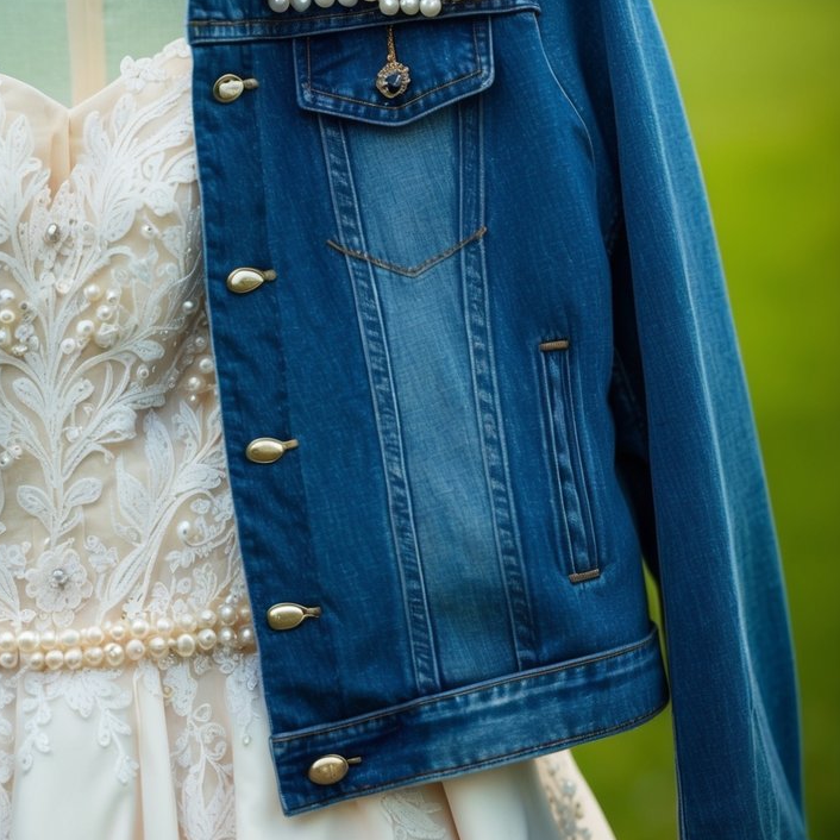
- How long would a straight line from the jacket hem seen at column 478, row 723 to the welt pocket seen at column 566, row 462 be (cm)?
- Roughly 12.8cm
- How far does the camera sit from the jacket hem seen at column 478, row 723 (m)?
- Roughly 0.889m
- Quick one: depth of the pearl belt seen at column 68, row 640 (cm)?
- Roughly 89.8cm
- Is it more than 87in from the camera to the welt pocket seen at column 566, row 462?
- No
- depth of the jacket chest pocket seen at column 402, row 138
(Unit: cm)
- Roughly 92.0cm
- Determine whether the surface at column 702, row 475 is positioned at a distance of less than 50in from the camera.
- Yes
